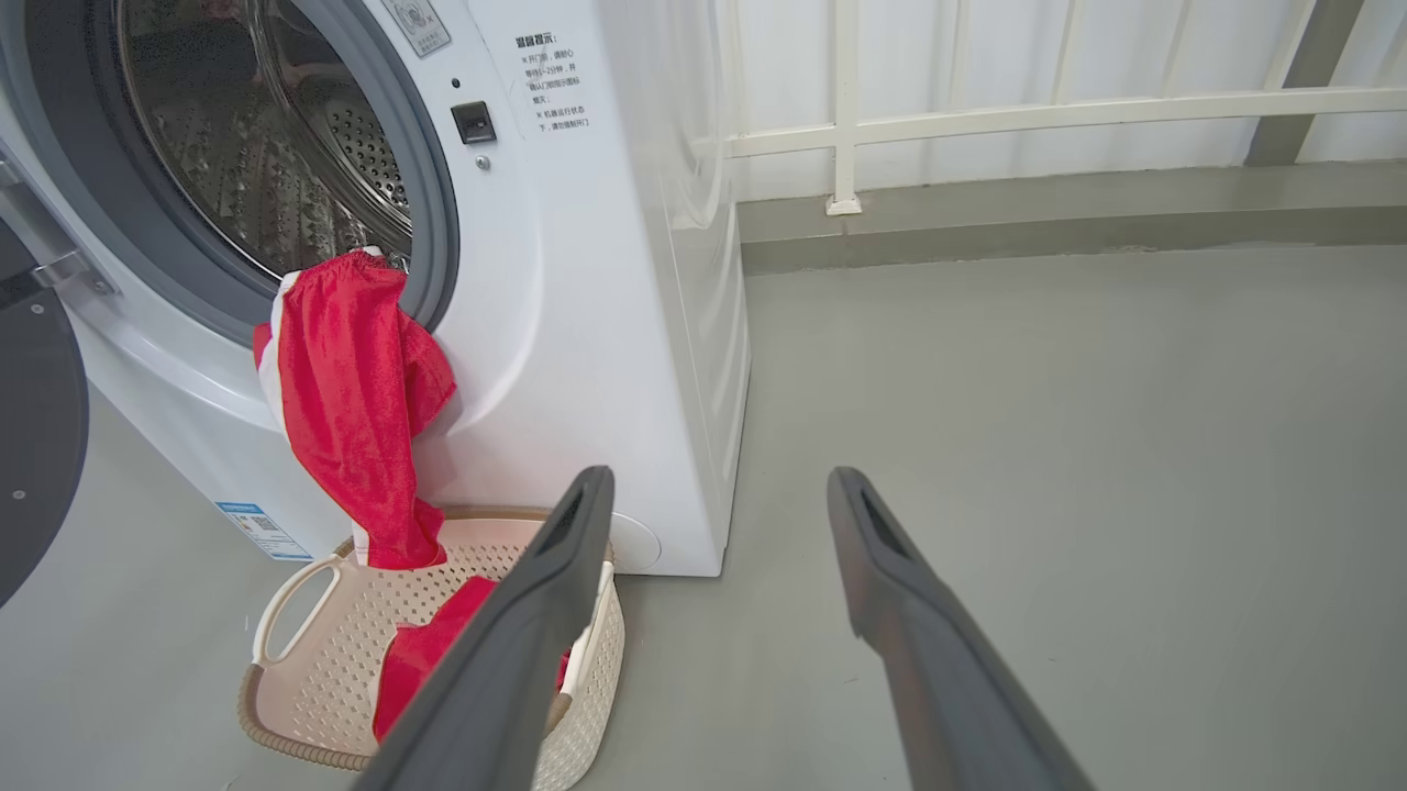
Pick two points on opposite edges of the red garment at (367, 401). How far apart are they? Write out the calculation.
Real size ≈ 26.2 cm
Edge pixels: (304, 272), (443, 558)
Size in pixels = √((443 - 304)² + (558 - 272)²) = 318 px
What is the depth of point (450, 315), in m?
0.410
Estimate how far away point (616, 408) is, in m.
0.419
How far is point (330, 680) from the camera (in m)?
0.481
